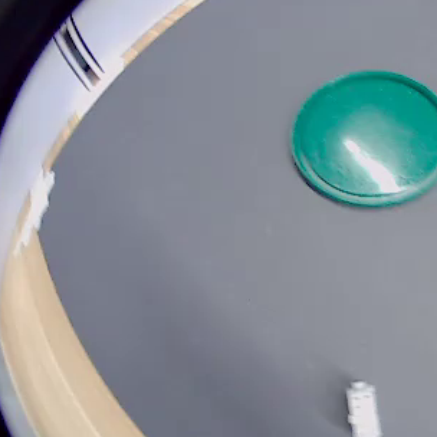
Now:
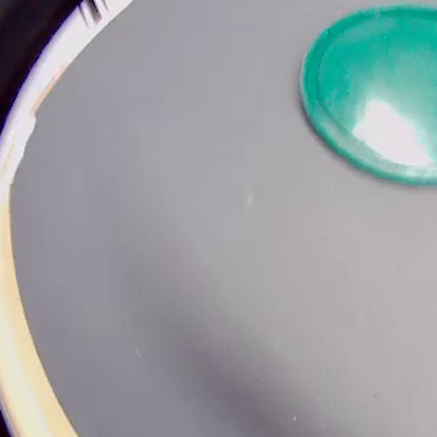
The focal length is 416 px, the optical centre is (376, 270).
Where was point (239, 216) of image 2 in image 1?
[267, 237]
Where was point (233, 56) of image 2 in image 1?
[241, 120]
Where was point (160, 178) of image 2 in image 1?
[204, 217]
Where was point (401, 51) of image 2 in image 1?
[362, 105]
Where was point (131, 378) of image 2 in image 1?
[196, 361]
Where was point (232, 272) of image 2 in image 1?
[267, 274]
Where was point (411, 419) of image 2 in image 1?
[397, 358]
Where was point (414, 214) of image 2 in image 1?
[382, 222]
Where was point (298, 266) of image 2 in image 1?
[311, 265]
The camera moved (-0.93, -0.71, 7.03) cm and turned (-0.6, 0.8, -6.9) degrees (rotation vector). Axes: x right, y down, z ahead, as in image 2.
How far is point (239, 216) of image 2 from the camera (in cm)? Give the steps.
Same point in image 1: (267, 237)
Lens distortion: too large to triangulate
Estimated depth ≈ 12.8 cm
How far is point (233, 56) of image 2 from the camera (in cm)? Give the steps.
Same point in image 1: (241, 120)
Lens distortion: too large to triangulate
Estimated depth ≈ 13.5 cm
